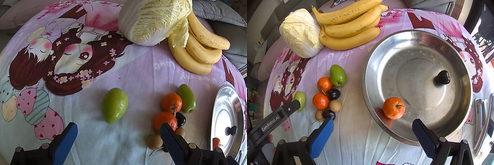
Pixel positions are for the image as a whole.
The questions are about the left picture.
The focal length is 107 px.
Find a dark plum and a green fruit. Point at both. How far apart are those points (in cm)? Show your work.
Dark plum: at (181, 119), depth: about 16.1 cm
Green fruit: at (114, 104), depth: about 15.0 cm
Difference across the image: about 11.8 cm
Depth difference = 16.1 - 15.0 = 1.1 cm
Total distance = sqrt(difference across the image^2 + depth difference^2) = sqrt(11.8^2 + 1.1^2) = 11.9 cm
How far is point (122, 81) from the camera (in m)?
0.194
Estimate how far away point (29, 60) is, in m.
0.189
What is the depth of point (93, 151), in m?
0.151
